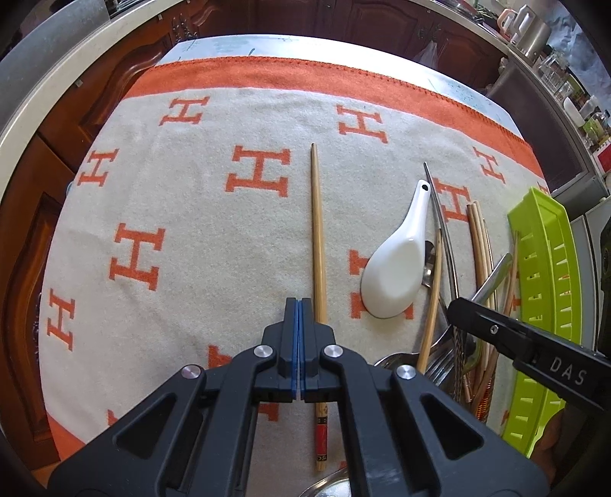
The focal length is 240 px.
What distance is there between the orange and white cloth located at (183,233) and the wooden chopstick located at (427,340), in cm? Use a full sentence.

The actual distance between the orange and white cloth located at (183,233) and the wooden chopstick located at (427,340) is close to 18.1 cm.

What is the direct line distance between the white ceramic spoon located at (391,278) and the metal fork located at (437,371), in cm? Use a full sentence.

The white ceramic spoon located at (391,278) and the metal fork located at (437,371) sit about 8.2 cm from each other.

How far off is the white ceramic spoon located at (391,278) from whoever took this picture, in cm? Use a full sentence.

The camera depth at the white ceramic spoon located at (391,278) is 13.7 cm.

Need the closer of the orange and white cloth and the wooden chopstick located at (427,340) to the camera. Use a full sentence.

Measured from the camera, the closer of the orange and white cloth and the wooden chopstick located at (427,340) is the wooden chopstick.

